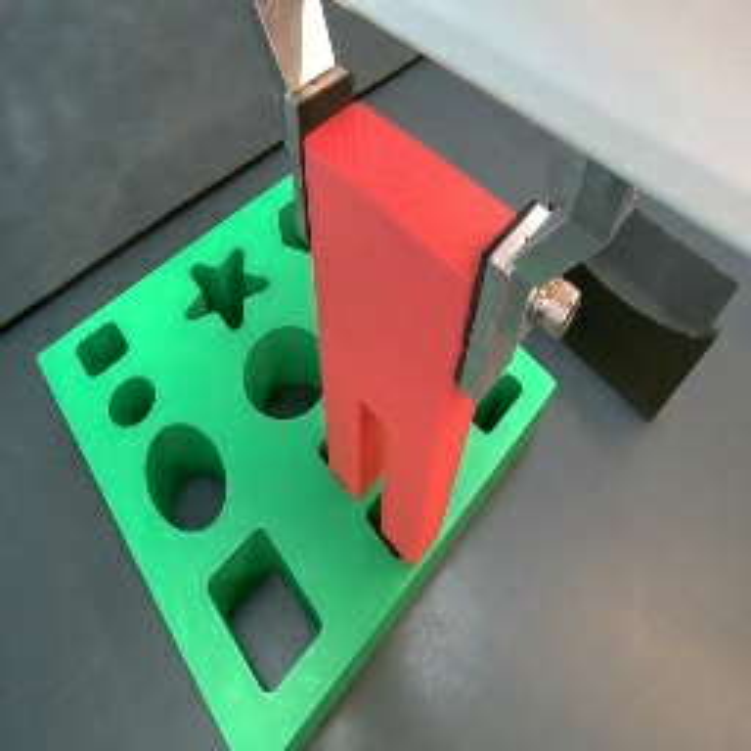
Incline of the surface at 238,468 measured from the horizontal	1 deg
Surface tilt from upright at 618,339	1 deg
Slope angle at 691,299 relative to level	47 deg
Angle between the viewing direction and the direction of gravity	35 deg
